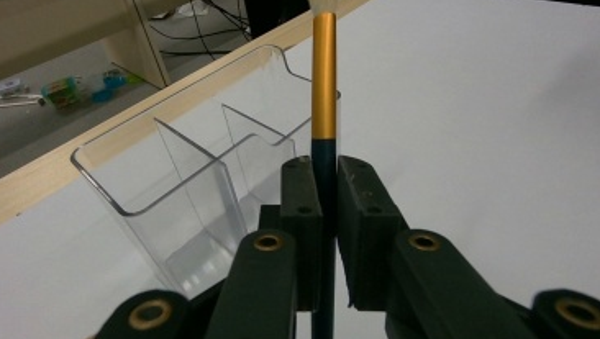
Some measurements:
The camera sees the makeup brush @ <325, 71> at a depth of 8.9 centimeters.
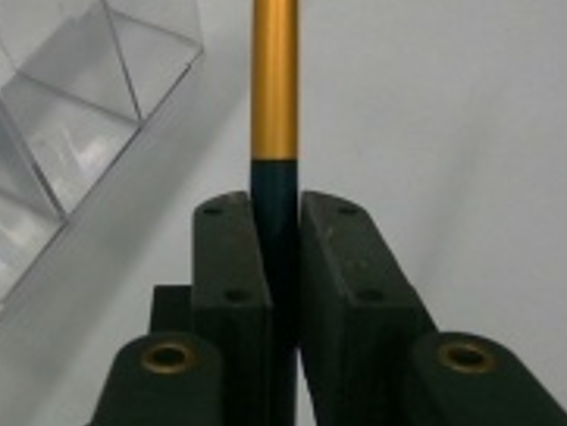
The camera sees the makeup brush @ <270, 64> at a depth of 8.8 centimeters.
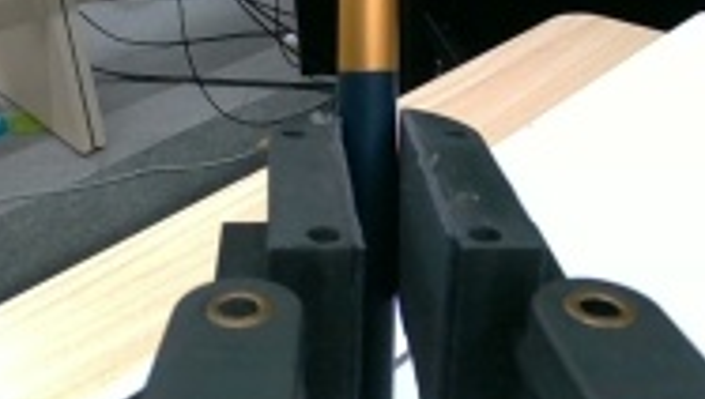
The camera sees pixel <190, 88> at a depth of 198.6 centimeters.
